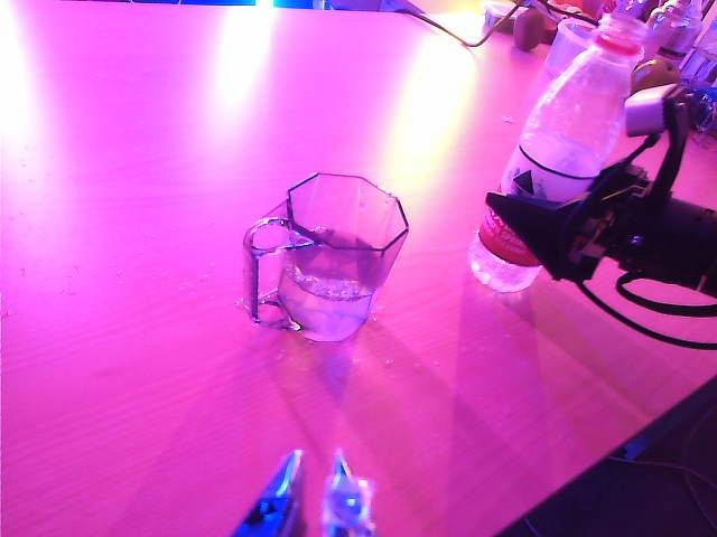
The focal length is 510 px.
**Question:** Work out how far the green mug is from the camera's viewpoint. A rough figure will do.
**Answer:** The camera can't see the green mug from here.

**Question:** Locate a mug and estimate the distance from the camera (centimetres).
**Answer:** (326, 261), 31 cm

**Question:** When you look at this photo, can you tell me which of the two, the spot at pixel (64, 386) or the spot at pixel (574, 206), is positioned farther away from the camera that took it?
**Answer:** the spot at pixel (574, 206)

